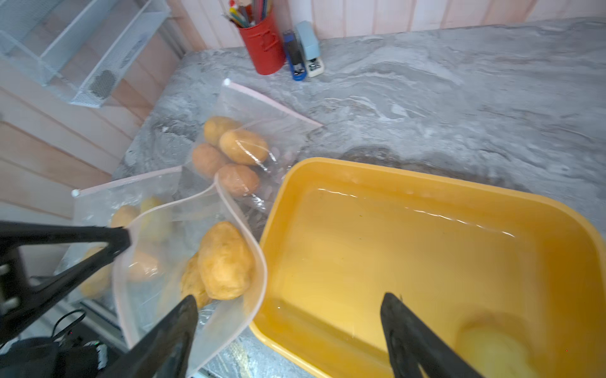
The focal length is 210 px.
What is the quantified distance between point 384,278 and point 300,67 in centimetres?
46.2

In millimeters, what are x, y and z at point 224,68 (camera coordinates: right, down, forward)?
(-200, -332, 640)

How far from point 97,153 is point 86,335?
0.443 meters

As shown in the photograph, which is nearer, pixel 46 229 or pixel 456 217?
pixel 46 229

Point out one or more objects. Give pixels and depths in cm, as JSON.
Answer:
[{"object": "red pen cup", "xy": [262, 49], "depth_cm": 51.1}]

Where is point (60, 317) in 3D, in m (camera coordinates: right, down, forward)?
(-0.471, 0.251, 0.433)

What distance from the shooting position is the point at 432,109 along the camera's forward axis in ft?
1.301

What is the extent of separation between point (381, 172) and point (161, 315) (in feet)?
1.106

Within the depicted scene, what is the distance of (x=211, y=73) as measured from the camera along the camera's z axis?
2.136ft

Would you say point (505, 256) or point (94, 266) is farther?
point (505, 256)

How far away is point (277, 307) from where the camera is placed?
32.8 cm

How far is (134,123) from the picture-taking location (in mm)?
684

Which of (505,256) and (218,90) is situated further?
(218,90)

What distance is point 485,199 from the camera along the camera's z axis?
0.893 feet

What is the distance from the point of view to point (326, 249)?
1.132ft

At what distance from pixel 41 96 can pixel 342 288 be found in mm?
761

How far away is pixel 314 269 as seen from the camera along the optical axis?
339 mm

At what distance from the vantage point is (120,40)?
0.514 meters
